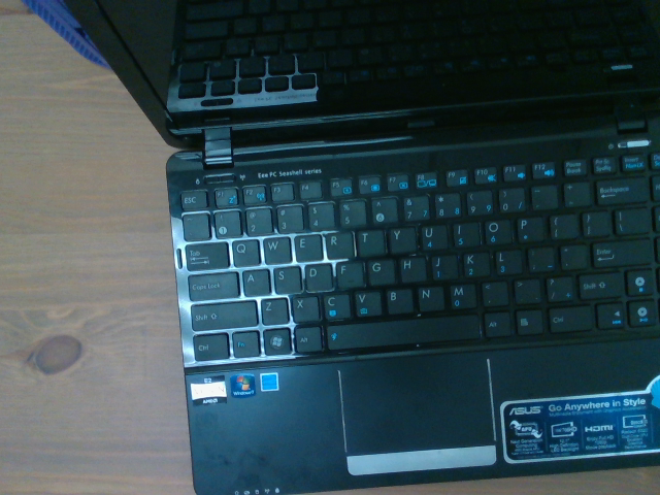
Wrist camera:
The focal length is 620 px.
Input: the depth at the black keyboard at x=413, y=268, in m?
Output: 0.327 metres
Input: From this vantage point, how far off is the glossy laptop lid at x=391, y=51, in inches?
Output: 12.9 inches
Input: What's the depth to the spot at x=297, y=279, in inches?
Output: 12.9 inches
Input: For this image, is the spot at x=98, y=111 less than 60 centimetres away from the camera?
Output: yep
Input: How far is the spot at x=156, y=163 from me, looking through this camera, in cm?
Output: 37.6 centimetres
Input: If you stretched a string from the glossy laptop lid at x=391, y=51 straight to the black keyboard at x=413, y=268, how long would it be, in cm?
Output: 11.4 centimetres
